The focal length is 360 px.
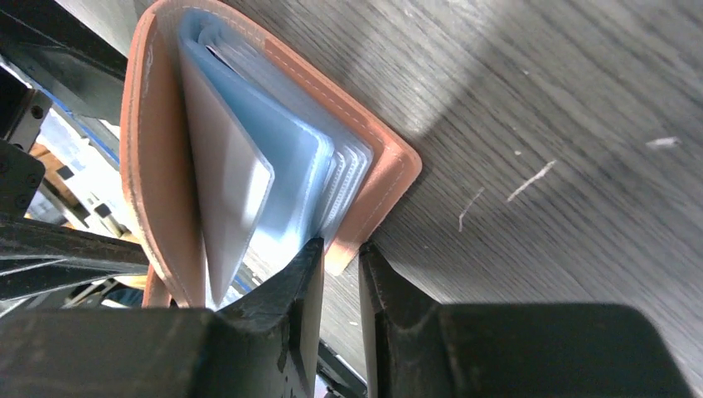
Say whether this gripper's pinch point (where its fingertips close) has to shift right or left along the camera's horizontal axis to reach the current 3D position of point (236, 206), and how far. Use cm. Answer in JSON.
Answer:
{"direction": "left", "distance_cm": 3.0}

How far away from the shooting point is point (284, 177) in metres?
0.11

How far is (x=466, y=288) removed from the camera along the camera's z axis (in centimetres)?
12.3

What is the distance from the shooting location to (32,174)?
0.506ft

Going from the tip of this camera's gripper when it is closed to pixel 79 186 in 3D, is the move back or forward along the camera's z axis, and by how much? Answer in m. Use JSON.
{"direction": "forward", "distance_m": 0.637}

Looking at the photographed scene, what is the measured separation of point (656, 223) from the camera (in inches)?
2.69

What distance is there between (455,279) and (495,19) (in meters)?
0.09

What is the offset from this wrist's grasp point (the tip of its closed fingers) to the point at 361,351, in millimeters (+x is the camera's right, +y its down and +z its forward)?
(13, 88, 109)

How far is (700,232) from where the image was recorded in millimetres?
64

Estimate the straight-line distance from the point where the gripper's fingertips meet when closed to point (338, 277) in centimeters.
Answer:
4.7

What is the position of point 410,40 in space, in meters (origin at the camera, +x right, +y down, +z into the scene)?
(0.014, -0.035, 0.076)

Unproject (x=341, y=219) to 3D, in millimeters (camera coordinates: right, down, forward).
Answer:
(-2, 5, 123)

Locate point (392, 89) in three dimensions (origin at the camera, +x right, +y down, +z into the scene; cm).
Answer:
(1.1, -2.8, 8.8)

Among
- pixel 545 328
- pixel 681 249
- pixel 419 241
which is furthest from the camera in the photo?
pixel 419 241

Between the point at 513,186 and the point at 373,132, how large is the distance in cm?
3.8

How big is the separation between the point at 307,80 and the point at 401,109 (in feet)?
0.10

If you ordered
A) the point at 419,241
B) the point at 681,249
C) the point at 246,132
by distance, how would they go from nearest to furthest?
the point at 681,249 → the point at 246,132 → the point at 419,241

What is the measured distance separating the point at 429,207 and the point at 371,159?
0.02 metres

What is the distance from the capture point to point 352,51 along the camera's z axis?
88mm

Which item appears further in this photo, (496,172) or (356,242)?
(356,242)

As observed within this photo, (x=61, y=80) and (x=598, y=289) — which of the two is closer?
(x=598, y=289)

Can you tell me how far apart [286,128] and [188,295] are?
0.06 m

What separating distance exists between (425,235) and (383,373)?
6.3 cm

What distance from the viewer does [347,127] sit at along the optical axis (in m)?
0.10

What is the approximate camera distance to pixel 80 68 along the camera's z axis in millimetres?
128

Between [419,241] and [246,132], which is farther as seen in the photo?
[419,241]

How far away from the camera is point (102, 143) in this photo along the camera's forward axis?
35.8cm
